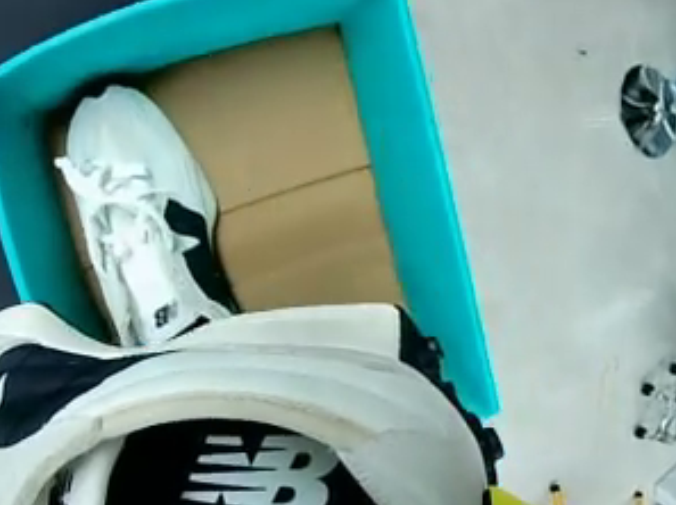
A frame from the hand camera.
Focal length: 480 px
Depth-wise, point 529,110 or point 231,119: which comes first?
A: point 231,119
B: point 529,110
A: point 231,119
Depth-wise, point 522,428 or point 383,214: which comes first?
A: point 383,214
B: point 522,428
A: point 383,214
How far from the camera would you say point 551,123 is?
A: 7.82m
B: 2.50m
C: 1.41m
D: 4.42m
C: 1.41m
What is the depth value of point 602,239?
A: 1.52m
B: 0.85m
A: 1.52m
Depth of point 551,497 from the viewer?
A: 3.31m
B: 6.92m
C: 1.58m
C: 1.58m
